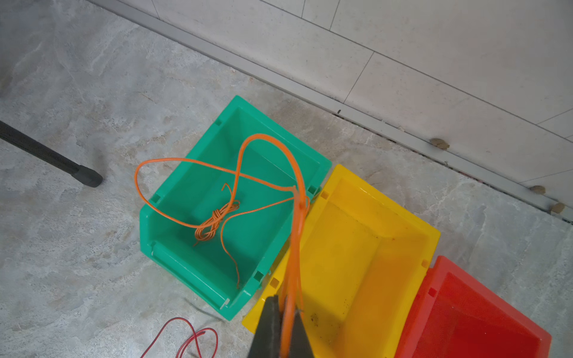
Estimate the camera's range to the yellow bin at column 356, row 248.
Close to 26.3 centimetres.
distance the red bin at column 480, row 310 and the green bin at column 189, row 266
31.3 centimetres or so.
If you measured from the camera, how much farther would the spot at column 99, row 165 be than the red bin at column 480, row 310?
Estimated 5.2 centimetres.
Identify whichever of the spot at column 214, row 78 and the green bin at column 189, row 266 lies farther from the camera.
Probably the spot at column 214, row 78.
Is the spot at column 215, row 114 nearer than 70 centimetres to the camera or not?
Yes.
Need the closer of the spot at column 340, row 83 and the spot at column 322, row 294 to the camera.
The spot at column 322, row 294, it seems.
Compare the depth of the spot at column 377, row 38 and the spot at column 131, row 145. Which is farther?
Farther: the spot at column 131, row 145
